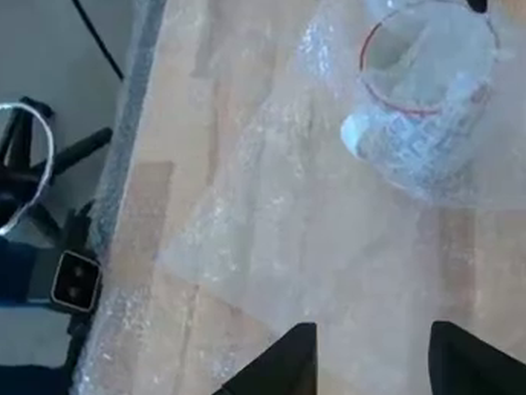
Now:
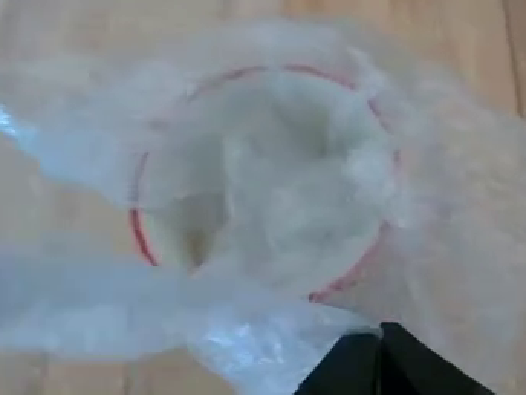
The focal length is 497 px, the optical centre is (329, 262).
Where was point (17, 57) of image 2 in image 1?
[216, 52]
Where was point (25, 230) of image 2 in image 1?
[231, 164]
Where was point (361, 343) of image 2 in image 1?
on the gripper
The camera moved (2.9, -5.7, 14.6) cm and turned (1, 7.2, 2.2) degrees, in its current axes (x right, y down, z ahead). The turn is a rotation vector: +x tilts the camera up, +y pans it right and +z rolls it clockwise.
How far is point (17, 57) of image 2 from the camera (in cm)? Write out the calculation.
Match in image 1: (216, 52)
Lens distortion: small
Corrected for the turn = (216, 52) rotated by (-1, -7.2, -2.2) degrees = (141, 60)
Disparity in x = 141 - 17 = 124 px
Pixels from centre = 141 - 329 = -188 px
Depth = (focal length × move right - pixels from centre × move ahead) / disparity = (497 × 2.9 - (-188) × 14.6) / 124 = (1441.3 - (-2744.8)) / 124 = 4186.1 / 124 = 33.8 cm
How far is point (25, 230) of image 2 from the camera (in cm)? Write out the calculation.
Match in image 1: (231, 164)
Lens distortion: small
Corrected for the turn = (231, 164) rotated by (-1, -7.2, -2.2) degrees = (161, 175)
Disparity in x = 161 - 25 = 136 px
Pixels from centre = 161 - 329 = -168 px
Depth = (focal length × move right - pixels from centre × move ahead) / disparity = (497 × 2.9 - (-168) × 14.6) / 136 = (1441.3 - (-2452.8)) / 136 = 3894.1 / 136 = 28.6 cm
